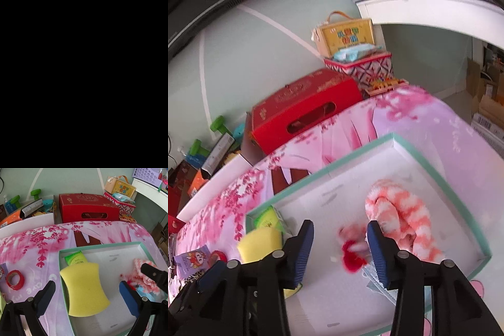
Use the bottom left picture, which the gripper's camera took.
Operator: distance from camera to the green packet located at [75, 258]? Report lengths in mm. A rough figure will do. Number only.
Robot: 204
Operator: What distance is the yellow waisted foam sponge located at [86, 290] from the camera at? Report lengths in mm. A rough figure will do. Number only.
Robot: 134
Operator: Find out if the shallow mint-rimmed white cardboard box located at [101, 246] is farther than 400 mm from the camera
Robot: No.
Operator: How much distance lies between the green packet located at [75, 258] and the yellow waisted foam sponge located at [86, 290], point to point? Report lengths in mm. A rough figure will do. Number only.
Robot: 90
